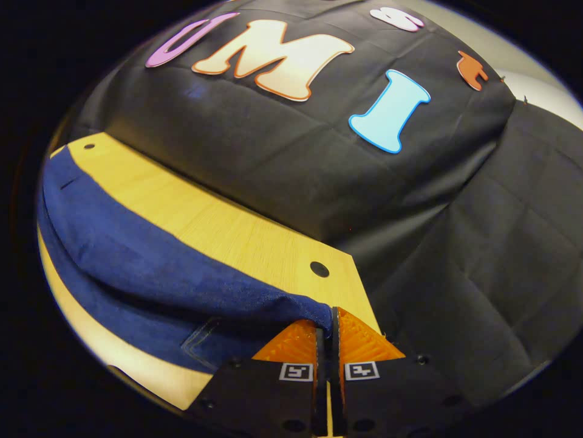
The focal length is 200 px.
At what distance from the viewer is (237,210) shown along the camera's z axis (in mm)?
520

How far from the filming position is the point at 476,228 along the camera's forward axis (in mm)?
459

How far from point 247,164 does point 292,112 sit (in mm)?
179

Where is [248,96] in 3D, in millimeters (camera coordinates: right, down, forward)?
(-118, -316, 358)

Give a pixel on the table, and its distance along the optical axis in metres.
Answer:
[231, 234], 0.424 metres

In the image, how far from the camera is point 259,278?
13.68 inches

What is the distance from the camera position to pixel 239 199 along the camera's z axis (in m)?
0.529

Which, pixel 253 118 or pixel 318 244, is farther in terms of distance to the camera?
pixel 318 244

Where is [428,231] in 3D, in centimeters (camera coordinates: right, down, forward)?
(54.4, 5.5, 63.7)

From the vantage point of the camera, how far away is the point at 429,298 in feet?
1.763

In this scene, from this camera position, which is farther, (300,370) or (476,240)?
(476,240)

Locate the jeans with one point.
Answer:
(140, 261)

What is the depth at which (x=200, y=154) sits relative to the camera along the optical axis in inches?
17.71

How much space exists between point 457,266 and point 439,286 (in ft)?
0.369

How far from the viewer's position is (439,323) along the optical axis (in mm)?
448

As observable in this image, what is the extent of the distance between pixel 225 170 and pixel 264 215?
18.4 cm

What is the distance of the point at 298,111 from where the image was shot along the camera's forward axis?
382 millimetres

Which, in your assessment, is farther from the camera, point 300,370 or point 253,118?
point 253,118

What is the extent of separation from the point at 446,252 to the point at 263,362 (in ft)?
2.504
